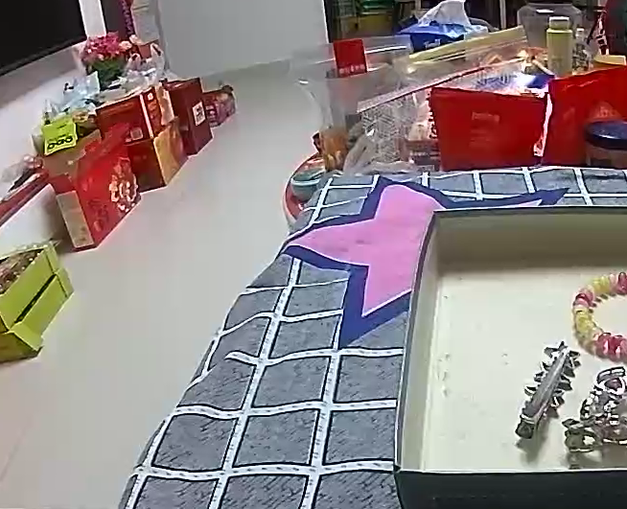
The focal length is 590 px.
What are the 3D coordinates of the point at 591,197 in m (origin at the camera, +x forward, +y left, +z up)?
(0.430, -0.214, 0.051)

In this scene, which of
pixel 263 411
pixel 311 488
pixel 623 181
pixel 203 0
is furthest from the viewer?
pixel 203 0

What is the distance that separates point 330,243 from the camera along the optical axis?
0.420m

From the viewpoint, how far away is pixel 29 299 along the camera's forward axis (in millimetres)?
1622

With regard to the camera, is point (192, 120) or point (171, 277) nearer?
point (171, 277)

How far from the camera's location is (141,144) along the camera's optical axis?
248.5 centimetres

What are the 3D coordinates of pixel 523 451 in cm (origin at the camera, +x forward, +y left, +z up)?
(22.1, -8.5, -8.0)

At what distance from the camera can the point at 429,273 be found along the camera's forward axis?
327mm

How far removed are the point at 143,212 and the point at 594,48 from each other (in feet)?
5.835

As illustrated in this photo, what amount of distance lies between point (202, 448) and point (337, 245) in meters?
0.191

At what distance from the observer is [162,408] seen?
1221 mm

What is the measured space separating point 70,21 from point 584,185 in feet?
9.253

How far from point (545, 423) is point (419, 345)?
0.068 metres

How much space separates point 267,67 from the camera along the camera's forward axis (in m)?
4.838

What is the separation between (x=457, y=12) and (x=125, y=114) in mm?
1716

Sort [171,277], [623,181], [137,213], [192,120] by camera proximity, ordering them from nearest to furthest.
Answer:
[623,181], [171,277], [137,213], [192,120]

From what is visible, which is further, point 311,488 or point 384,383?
point 384,383

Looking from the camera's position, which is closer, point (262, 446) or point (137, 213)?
point (262, 446)

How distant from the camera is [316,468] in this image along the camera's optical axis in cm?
24.1

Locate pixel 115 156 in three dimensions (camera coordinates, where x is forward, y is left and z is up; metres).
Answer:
(2.320, 0.818, 0.420)

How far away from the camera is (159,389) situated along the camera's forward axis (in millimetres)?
1282

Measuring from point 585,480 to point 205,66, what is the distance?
502.1 cm

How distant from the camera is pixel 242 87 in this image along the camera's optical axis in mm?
4348
